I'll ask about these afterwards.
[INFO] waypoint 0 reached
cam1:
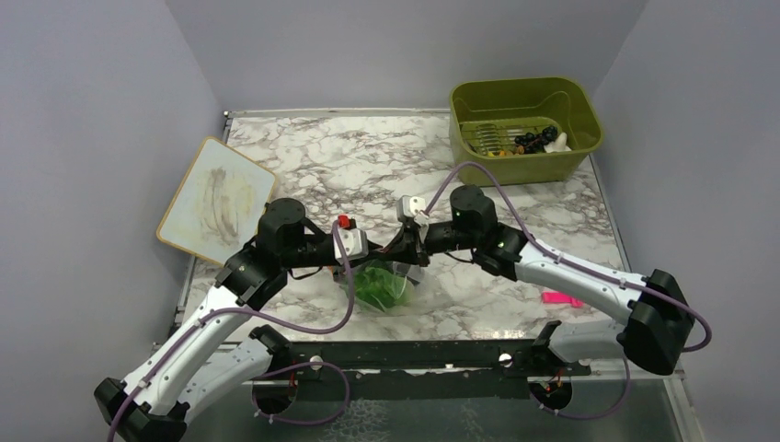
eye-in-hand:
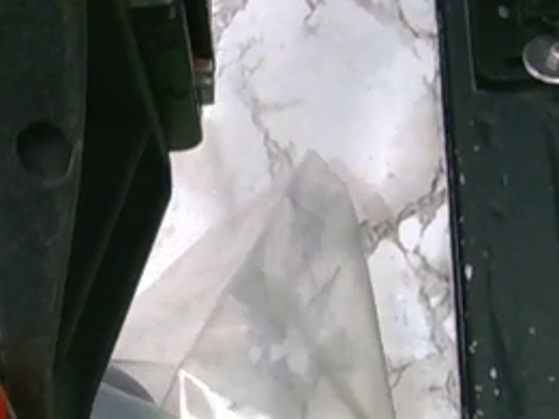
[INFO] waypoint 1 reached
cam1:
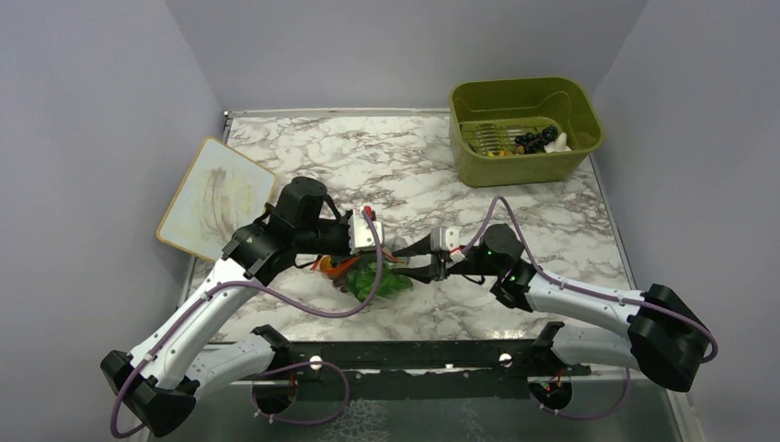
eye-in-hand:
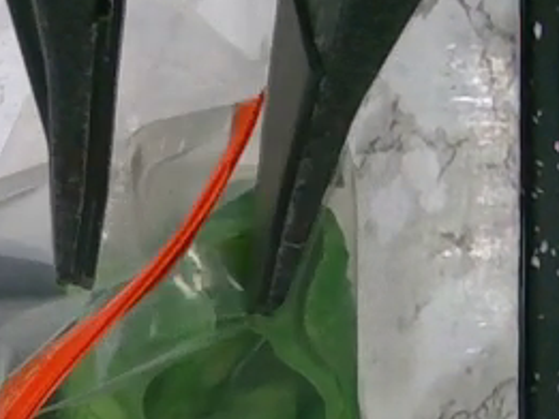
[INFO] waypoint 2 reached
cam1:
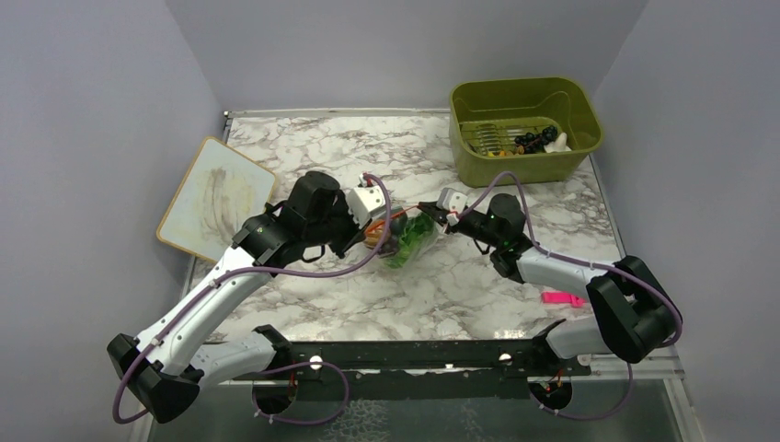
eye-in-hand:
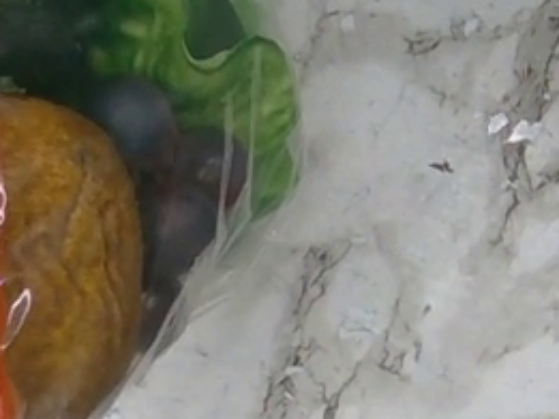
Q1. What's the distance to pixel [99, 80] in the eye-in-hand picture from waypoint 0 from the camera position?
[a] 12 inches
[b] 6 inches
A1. [b] 6 inches

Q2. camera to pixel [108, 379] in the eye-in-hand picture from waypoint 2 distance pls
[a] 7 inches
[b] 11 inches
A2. [a] 7 inches

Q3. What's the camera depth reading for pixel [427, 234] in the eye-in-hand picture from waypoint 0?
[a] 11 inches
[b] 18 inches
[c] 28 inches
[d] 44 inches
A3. [b] 18 inches

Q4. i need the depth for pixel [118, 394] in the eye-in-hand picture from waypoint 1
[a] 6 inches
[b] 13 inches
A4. [a] 6 inches

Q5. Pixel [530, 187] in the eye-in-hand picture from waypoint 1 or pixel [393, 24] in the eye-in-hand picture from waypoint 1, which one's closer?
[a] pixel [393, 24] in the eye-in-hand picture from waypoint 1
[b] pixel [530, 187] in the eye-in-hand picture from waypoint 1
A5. [a] pixel [393, 24] in the eye-in-hand picture from waypoint 1

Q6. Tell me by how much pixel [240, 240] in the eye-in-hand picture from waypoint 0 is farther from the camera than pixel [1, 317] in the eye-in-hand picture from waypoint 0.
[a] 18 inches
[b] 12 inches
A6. [b] 12 inches

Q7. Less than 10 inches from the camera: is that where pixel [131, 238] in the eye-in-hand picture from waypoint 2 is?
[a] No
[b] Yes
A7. [b] Yes

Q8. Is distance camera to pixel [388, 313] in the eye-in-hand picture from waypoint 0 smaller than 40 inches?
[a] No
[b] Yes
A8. [b] Yes

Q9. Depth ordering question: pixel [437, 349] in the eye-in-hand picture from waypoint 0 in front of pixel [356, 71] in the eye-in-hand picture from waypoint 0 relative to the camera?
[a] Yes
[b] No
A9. [a] Yes

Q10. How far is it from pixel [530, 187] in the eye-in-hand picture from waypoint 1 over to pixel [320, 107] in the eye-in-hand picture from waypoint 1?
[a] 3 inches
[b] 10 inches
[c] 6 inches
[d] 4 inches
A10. [b] 10 inches

